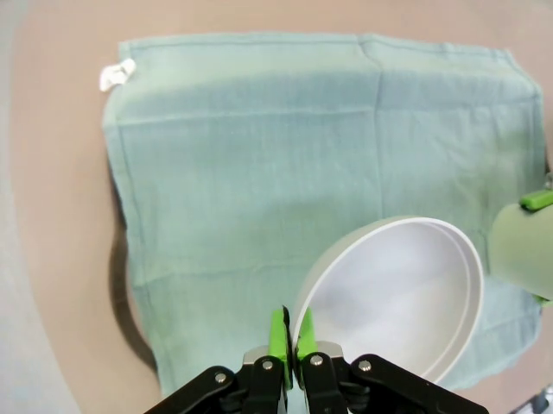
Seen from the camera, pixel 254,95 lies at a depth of 20.1 cm.
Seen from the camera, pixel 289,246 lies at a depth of 22.3 cm.
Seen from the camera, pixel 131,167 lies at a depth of 19.7 cm.
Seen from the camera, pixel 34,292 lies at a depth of 19.2 cm.
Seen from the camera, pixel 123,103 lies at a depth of 19.0 cm.
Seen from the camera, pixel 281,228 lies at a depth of 22.2 cm.
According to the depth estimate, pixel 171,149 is 20.0 cm from the camera.
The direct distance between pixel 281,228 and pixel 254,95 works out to 9.5 cm.
